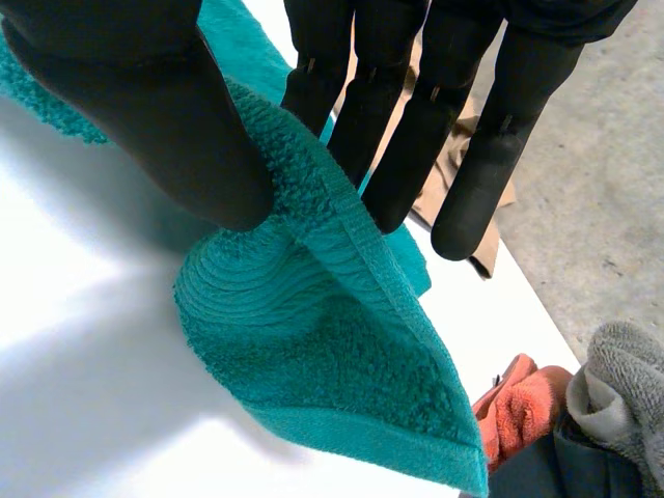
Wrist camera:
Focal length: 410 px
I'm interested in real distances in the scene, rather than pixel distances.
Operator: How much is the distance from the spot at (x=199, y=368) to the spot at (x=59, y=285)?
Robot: Around 7.1 centimetres
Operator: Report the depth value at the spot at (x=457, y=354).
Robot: Around 36.8 centimetres
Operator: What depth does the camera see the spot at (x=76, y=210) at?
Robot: Around 19.2 centimetres
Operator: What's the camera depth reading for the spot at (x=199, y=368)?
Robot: Around 19.3 centimetres
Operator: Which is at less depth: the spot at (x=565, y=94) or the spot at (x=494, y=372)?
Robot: The spot at (x=494, y=372)
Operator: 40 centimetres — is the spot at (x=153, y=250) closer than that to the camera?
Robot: Yes
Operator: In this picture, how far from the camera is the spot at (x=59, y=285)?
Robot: Around 17.3 centimetres
